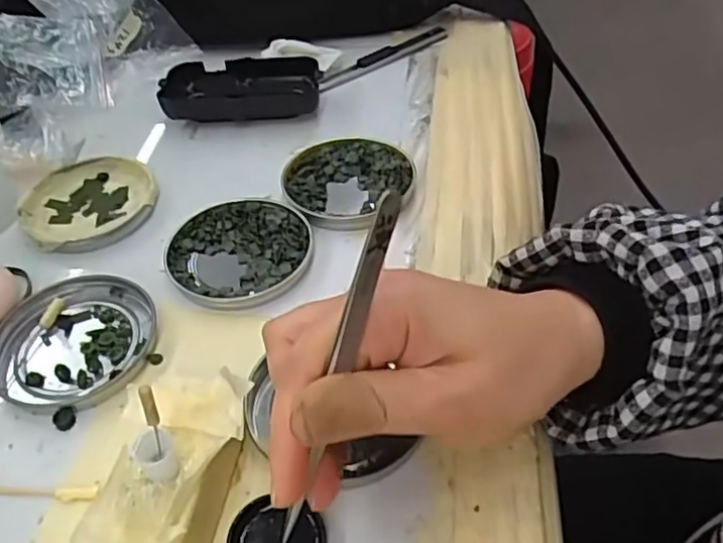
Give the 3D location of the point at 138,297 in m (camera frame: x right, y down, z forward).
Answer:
(-0.117, 0.013, 0.333)

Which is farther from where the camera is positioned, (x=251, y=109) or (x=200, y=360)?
(x=251, y=109)

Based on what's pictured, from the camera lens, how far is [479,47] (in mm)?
502

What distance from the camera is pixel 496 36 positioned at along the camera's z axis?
0.522 m

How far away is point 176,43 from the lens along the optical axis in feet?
1.697

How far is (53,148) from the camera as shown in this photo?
40.4 centimetres

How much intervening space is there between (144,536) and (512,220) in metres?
0.244

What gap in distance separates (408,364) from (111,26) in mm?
461

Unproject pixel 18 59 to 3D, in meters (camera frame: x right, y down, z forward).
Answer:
(-0.256, -0.158, 0.469)

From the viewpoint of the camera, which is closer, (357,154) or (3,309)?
(3,309)

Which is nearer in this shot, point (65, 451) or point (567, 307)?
point (567, 307)

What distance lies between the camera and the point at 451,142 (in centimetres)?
39.9

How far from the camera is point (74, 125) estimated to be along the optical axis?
451 millimetres

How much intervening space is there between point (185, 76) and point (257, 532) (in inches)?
13.26

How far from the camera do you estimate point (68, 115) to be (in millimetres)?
454

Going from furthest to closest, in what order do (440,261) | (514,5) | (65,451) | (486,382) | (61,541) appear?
1. (514,5)
2. (440,261)
3. (65,451)
4. (61,541)
5. (486,382)

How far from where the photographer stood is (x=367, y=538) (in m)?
0.242

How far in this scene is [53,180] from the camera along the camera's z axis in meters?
0.402

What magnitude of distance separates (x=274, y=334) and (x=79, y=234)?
0.186m

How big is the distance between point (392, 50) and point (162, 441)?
374 millimetres

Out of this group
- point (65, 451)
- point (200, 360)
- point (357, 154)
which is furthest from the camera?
point (357, 154)

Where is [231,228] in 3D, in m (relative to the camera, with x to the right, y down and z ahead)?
(-0.074, -0.024, 0.362)

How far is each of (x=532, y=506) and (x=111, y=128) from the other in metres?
0.376
